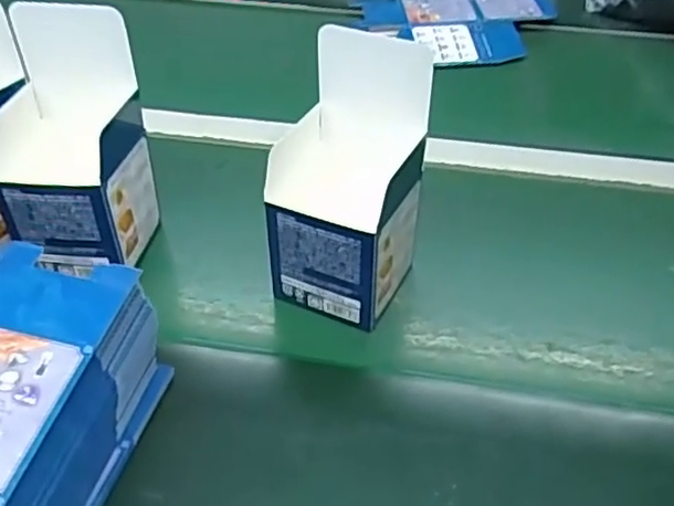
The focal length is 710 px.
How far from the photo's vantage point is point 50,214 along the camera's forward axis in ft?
1.621

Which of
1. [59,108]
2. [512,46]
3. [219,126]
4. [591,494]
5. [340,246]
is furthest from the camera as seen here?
[512,46]

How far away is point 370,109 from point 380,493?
23.6 centimetres

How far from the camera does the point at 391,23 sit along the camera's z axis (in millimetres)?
810

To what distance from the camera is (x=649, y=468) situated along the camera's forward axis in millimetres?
421

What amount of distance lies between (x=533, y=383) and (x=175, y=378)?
9.32 inches

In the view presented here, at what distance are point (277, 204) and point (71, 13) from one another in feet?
0.621

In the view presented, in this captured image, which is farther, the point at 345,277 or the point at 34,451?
the point at 345,277

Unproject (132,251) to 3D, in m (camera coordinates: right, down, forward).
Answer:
(-0.154, -0.001, 0.535)

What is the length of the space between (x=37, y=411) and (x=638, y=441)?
344 mm

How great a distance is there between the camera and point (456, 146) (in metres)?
0.645

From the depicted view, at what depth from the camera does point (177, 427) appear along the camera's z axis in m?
0.445

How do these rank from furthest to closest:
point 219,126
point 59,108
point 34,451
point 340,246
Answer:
point 219,126
point 59,108
point 340,246
point 34,451

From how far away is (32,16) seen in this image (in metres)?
0.478

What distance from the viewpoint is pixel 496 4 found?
82.8 centimetres

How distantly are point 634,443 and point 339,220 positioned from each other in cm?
22.7

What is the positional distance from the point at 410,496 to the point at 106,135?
0.991ft

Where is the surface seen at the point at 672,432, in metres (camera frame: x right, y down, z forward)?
(0.207, 0.111, 0.438)

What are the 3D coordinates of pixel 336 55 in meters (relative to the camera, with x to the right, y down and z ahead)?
(0.000, -0.128, 0.461)

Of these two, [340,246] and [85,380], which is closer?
[85,380]

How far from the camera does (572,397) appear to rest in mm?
466

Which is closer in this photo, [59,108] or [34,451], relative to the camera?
[34,451]

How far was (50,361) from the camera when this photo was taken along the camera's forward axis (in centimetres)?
35.7
